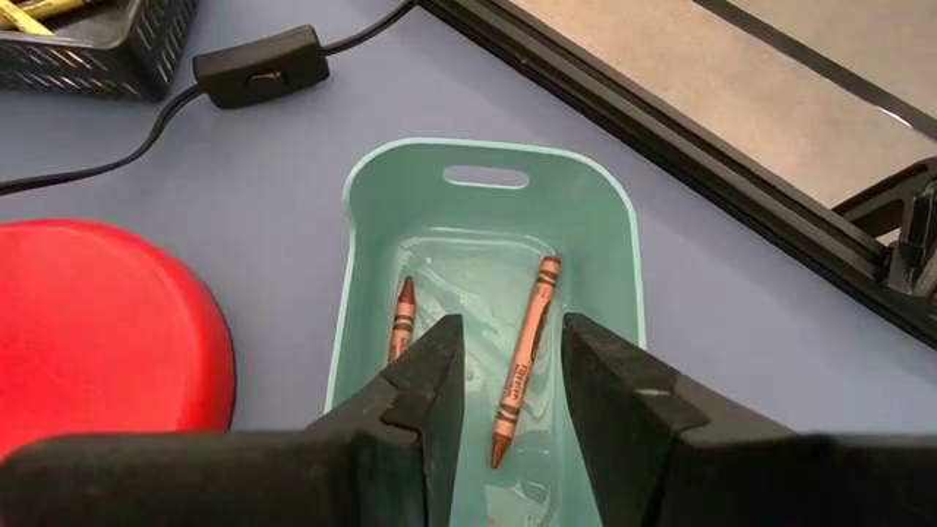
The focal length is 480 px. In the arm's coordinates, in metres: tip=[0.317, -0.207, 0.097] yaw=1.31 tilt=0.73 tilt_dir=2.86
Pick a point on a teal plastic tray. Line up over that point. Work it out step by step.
Teal plastic tray: pixel (463, 234)
Going straight down, the gripper lands at: (489, 393)
Offset right in the picture ~ -0.013 m
Offset up in the picture ~ 0.070 m
Picture right, in the arm's axes = (cos(yaw), sin(yaw)) = (cos(1.31), sin(1.31)) = (0.258, 0.966)
Picture up, in the arm's axes = (-sin(yaw), cos(yaw)) = (-0.966, 0.258)
Move = offset right * picture right + offset up * picture up = -0.013 * (0.258, 0.966) + 0.070 * (-0.966, 0.258) = (-0.071, 0.006) m
Goal = tip + move = (0.317, -0.207) + (-0.071, 0.006) = (0.246, -0.201) m
Distance to move = sqrt((-0.071)**2 + 0.006**2) = 0.071 m
Lined up already (within 0.02 m)? 0.071 >= 0.02, so no
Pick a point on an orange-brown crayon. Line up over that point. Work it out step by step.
Orange-brown crayon: pixel (548, 277)
Going straight down, the gripper lands at: (489, 393)
Offset right in the picture ~ 0.026 m
Offset up in the picture ~ 0.049 m
Picture right, in the arm's axes = (cos(yaw), sin(yaw)) = (cos(1.31), sin(1.31)) = (0.258, 0.966)
Picture up, in the arm's axes = (-sin(yaw), cos(yaw)) = (-0.966, 0.258)
Move = offset right * picture right + offset up * picture up = 0.026 * (0.258, 0.966) + 0.049 * (-0.966, 0.258) = (-0.041, 0.038) m
Goal = tip + move = (0.317, -0.207) + (-0.041, 0.038) = (0.276, -0.169) m
Distance to move = sqrt((-0.041)**2 + 0.038**2) = 0.056 m
Lined up already (within 0.02 m)? 0.056 >= 0.02, so no
